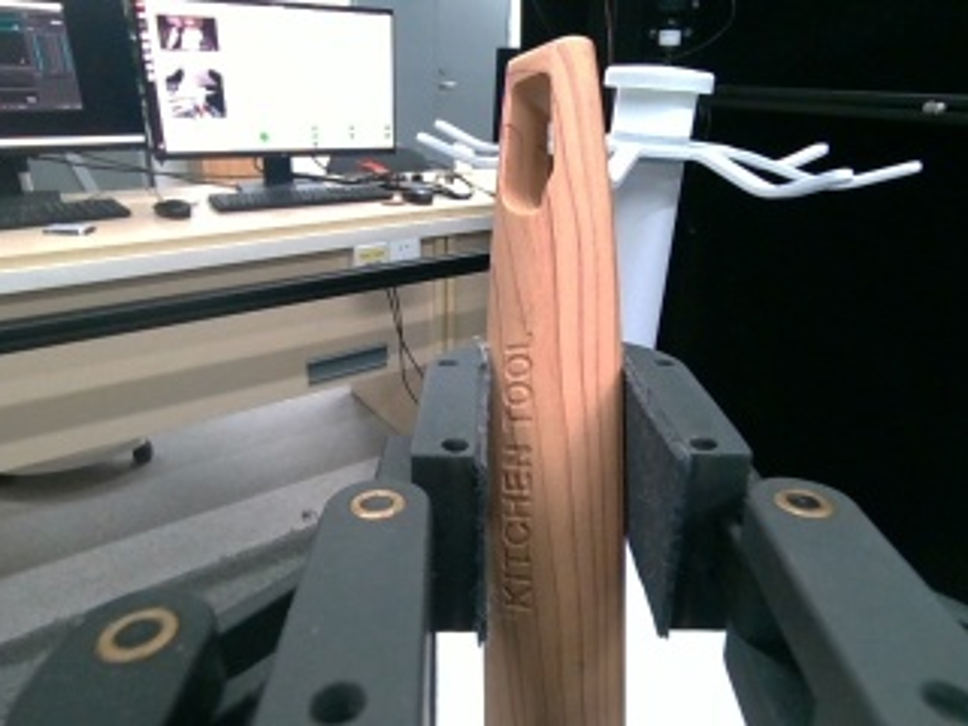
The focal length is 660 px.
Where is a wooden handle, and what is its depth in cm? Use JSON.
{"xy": [555, 524], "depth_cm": 9.3}
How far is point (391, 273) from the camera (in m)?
1.314
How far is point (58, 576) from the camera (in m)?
1.594
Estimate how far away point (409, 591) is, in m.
0.057
